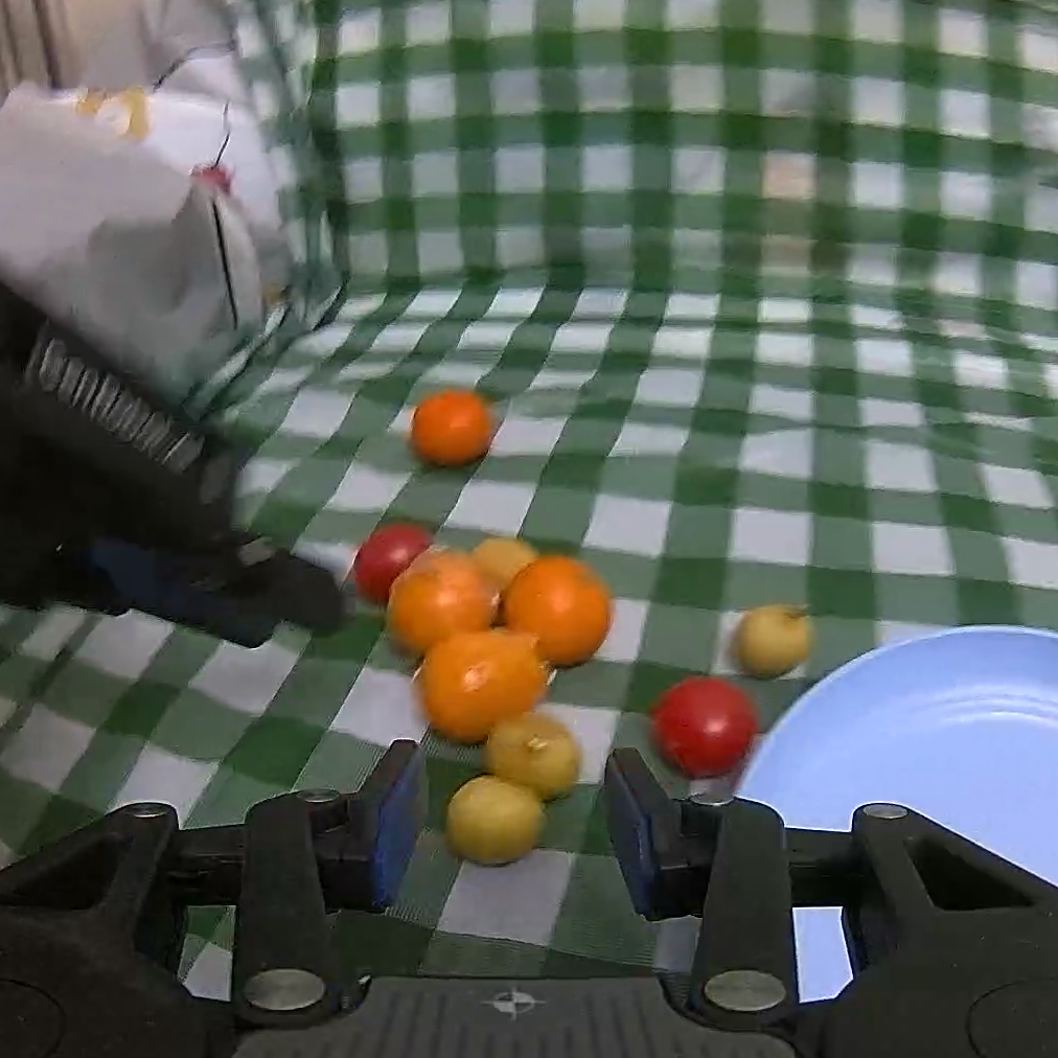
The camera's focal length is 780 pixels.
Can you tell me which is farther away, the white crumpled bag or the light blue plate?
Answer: The white crumpled bag.
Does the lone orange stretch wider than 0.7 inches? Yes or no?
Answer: Yes.
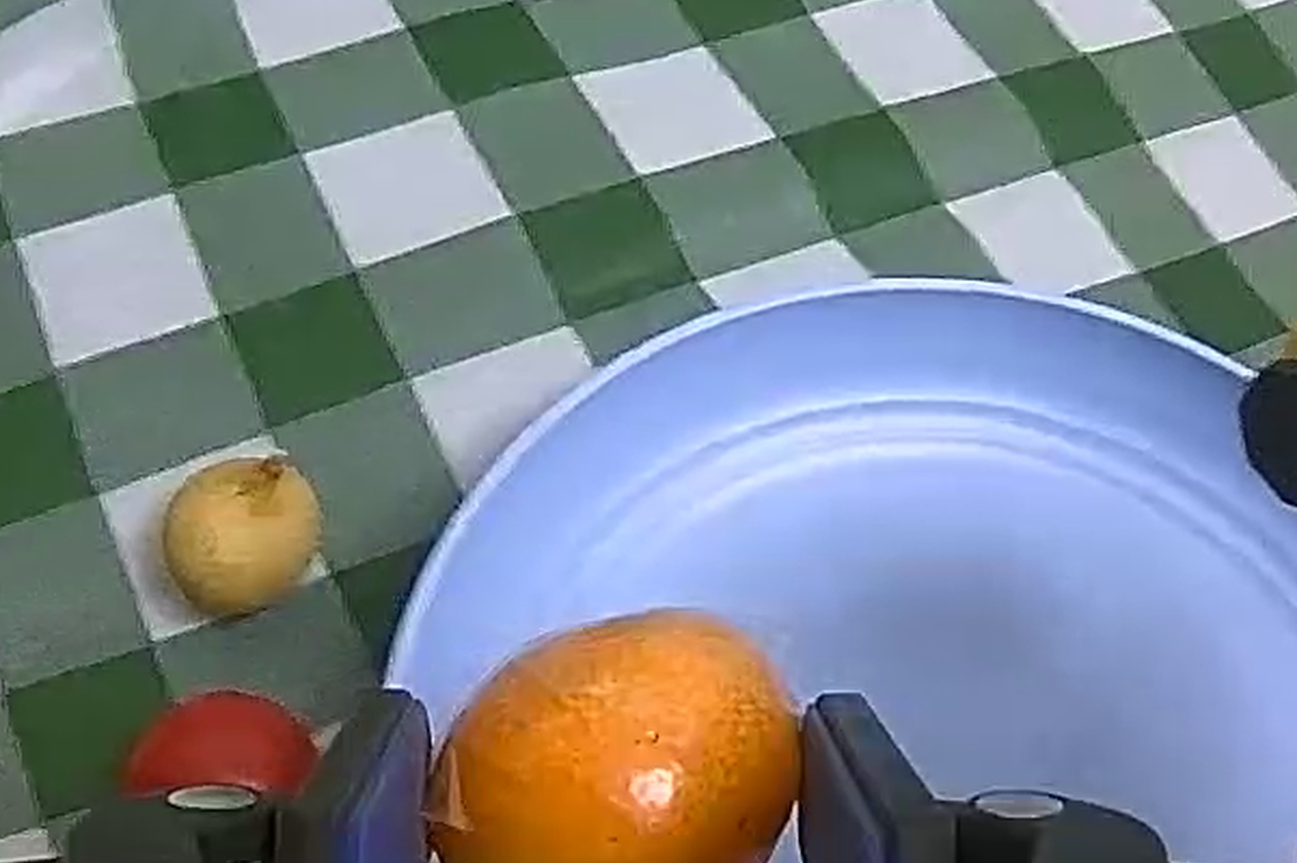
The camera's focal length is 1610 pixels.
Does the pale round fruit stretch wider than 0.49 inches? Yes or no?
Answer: Yes.
